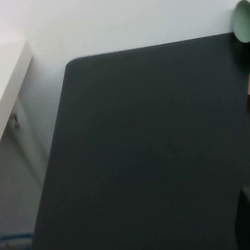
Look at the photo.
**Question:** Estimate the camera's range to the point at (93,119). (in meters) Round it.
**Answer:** 0.52 meters

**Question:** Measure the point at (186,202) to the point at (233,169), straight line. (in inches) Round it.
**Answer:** 3 inches

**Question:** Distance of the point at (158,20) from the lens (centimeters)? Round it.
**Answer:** 67 centimeters

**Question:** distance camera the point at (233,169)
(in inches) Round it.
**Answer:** 15 inches

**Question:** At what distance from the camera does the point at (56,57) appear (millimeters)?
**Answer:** 708 millimeters

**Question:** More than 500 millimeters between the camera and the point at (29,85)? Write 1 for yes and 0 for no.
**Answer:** 1

